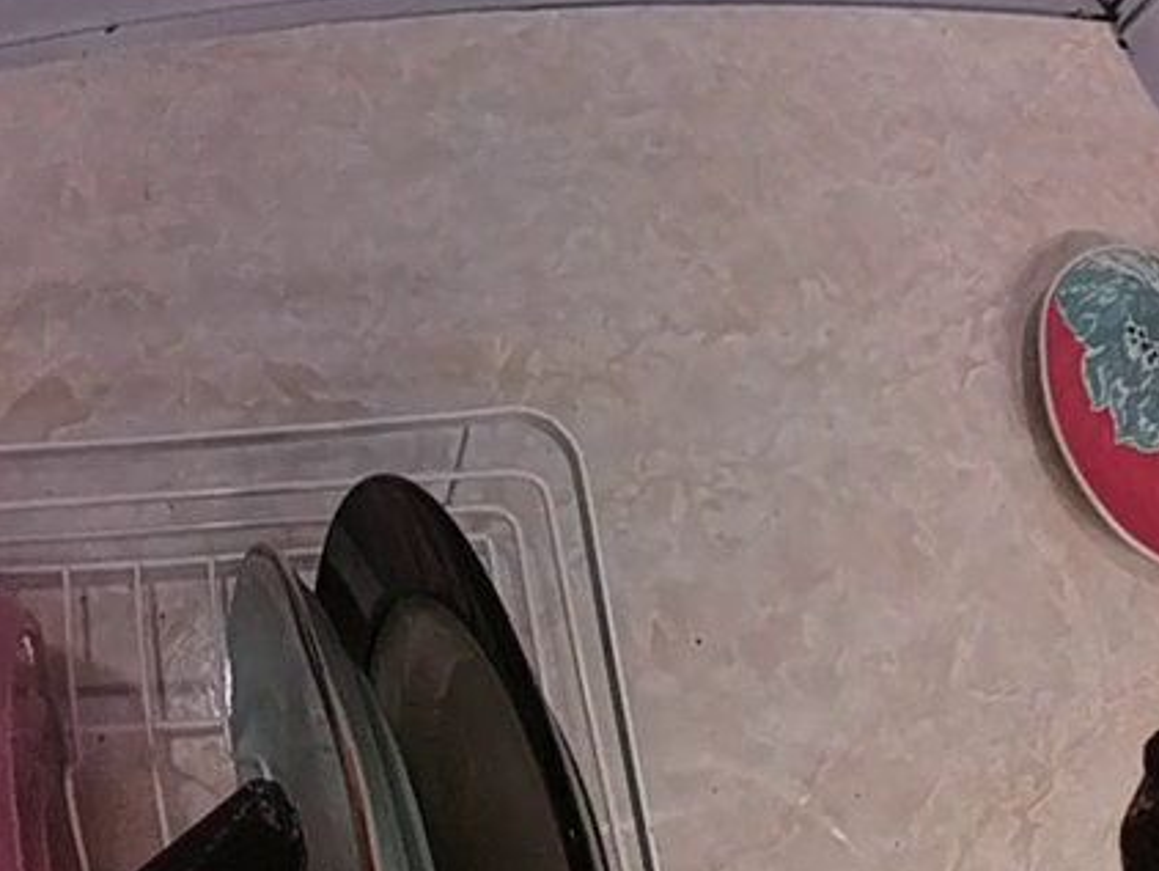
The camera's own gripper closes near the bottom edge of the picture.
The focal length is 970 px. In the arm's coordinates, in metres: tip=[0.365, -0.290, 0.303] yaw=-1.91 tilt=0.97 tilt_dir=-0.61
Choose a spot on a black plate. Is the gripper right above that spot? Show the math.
Black plate: pixel (407, 594)
Spot straight below the gripper: (552, 824)
Gap right in the picture ≈ -0.024 m
Gap up in the picture ≈ 0.054 m
Picture right, in the arm's axes = (cos(yaw), sin(yaw)) = (cos(-1.91), sin(-1.91)) = (-0.333, -0.943)
Picture up, in the arm's axes = (-sin(yaw), cos(yaw)) = (0.943, -0.333)
Move = gap right × picture right + gap up × picture up = -0.024 × (-0.333, -0.943) + 0.054 × (0.943, -0.333) = (0.059, 0.005) m
Target = tip + move = (0.365, -0.290) + (0.059, 0.005) = (0.424, -0.285) m
Length of the move = √(0.059² + 0.005²) = 0.059 m
Lined up (within 0.02 m)? 0.059 ≥ 0.02, so no
